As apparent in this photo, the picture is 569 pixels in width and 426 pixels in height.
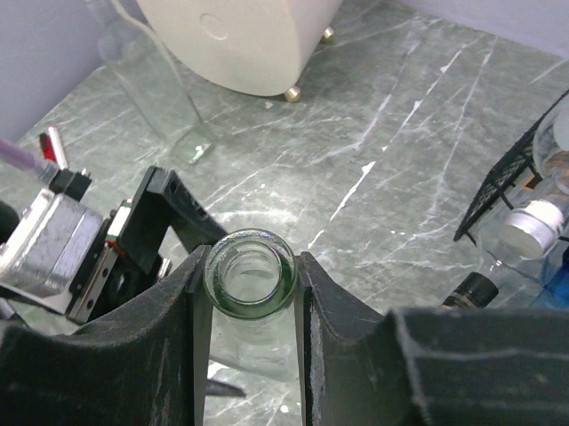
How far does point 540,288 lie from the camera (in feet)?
1.300

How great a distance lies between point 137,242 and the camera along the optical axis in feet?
0.809

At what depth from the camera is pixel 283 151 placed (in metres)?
0.526

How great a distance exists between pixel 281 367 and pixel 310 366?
329 millimetres

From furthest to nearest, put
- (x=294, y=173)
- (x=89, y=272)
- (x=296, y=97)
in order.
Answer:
(x=296, y=97), (x=294, y=173), (x=89, y=272)

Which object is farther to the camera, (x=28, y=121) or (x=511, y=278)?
(x=28, y=121)

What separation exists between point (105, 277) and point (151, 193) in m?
0.059

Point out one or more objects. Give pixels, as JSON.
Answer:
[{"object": "clear glass wine bottle", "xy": [252, 303]}]

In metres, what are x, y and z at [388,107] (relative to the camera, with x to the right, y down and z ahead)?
(0.141, -0.144, 0.530)

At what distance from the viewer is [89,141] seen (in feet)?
1.936

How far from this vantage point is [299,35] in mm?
423

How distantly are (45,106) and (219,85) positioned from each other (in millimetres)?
311

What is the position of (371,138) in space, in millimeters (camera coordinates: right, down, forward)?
(114, -99, 514)

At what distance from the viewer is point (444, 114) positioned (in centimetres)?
51.2

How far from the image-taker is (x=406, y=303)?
0.417 meters

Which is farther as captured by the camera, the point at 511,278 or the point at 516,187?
the point at 511,278

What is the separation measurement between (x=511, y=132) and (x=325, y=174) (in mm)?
236

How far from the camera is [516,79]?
1.702ft
